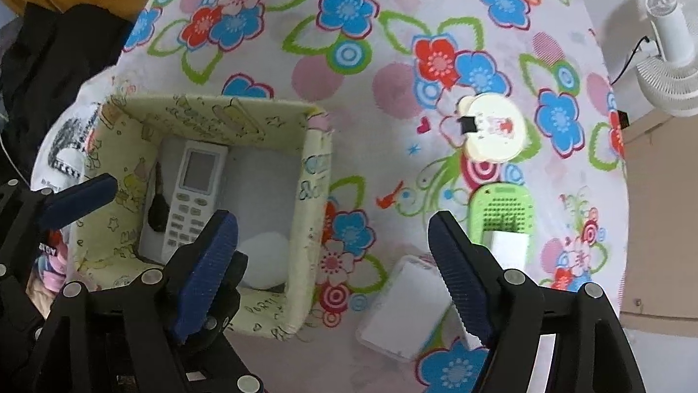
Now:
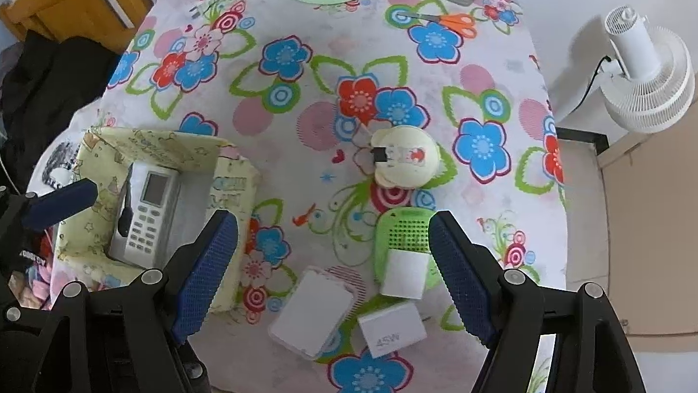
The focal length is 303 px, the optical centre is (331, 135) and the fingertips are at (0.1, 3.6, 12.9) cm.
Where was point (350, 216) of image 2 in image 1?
[441, 195]
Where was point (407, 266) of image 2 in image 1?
[506, 249]
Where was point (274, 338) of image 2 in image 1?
[360, 340]
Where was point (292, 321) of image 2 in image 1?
[389, 322]
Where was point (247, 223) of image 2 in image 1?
[325, 208]
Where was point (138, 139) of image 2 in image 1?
[180, 108]
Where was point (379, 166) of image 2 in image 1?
[470, 137]
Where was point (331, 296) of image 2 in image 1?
[433, 288]
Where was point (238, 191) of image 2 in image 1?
[326, 171]
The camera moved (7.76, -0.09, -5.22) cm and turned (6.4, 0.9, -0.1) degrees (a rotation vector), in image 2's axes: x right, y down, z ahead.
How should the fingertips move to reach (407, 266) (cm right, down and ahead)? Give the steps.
Match in image 1: (506, 249)
Lens distortion: too large to triangulate
Depth by eye ≈ 25.4 cm
Right of the camera ≈ 7.0 cm
Down from the camera ≈ 12.1 cm
From the fingertips = (right, down, depth) - fingertips = (7.0, 12.1, 25.4) - (0.1, 3.6, 12.9) = (6.9, 8.5, 12.5) cm
Between the fingers? no
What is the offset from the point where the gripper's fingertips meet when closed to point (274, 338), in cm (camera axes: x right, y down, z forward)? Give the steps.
Match in image 1: (360, 340)
Lens distortion: too large to triangulate
Depth by eye ≈ 23.4 cm
Right of the camera ≈ -5.3 cm
Down from the camera ≈ 18.9 cm
From the fingertips = (right, down, depth) - fingertips = (-5.3, 18.9, 23.4) - (0.1, 3.6, 12.9) = (-5.4, 15.3, 10.5) cm
Between the fingers? no
